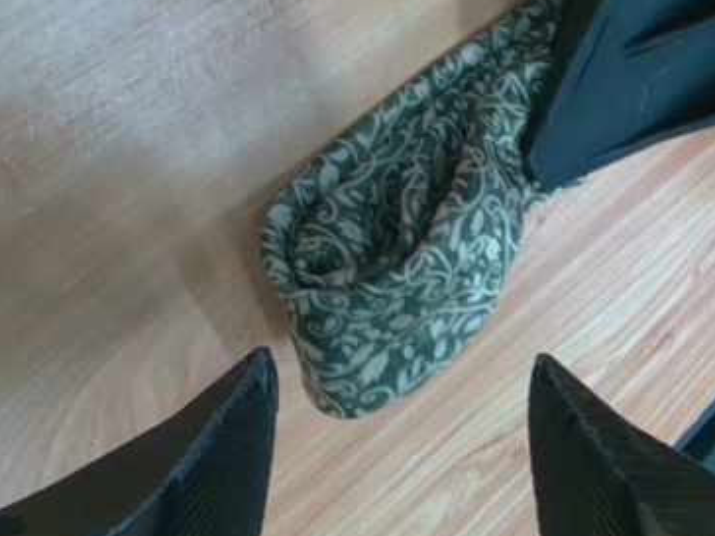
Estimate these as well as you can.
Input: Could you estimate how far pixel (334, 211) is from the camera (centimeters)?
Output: About 16.9 cm
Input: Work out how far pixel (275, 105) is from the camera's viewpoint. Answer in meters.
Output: About 0.162 m
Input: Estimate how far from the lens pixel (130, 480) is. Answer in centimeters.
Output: About 8.8 cm
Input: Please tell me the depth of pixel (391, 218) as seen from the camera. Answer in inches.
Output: About 6.8 in
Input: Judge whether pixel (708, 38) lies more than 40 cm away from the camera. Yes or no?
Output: No
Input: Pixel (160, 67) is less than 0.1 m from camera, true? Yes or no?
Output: No
